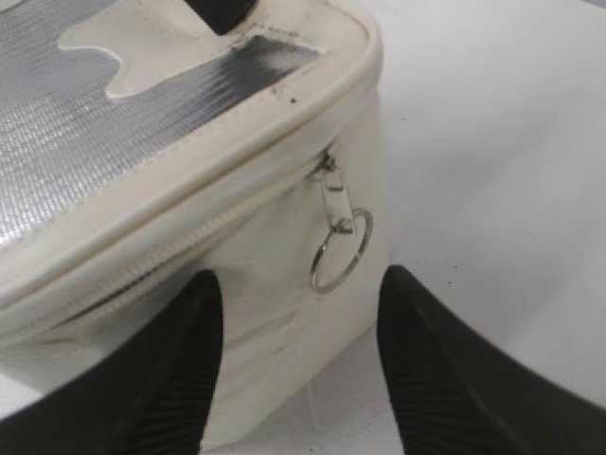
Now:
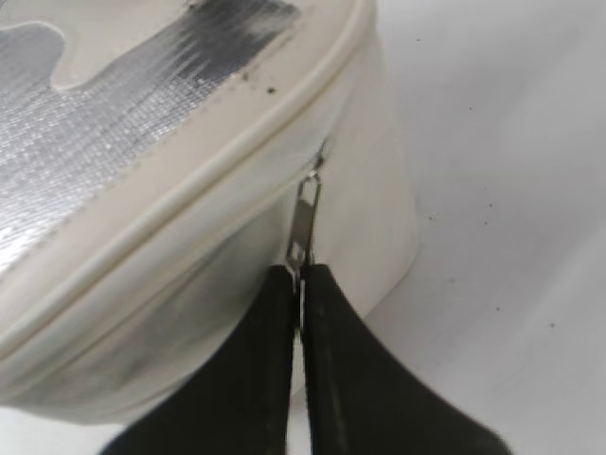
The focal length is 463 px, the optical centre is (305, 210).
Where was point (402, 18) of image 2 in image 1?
[392, 99]
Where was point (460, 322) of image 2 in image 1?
hidden
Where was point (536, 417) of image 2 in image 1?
out of view
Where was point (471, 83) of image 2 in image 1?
[447, 159]
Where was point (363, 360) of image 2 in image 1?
on the gripper
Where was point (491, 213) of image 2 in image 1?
[458, 272]
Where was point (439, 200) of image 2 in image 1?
[413, 255]
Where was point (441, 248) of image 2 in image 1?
hidden
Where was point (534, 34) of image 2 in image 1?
[504, 125]
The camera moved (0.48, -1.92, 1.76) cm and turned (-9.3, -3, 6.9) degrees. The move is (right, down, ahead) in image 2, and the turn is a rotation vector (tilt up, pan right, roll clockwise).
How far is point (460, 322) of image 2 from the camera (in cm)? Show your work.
Match in image 1: hidden, so can't triangulate
Estimated depth ~ 20.3 cm
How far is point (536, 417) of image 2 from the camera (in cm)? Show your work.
Match in image 1: out of view, so can't triangulate
Estimated depth ~ 17.9 cm
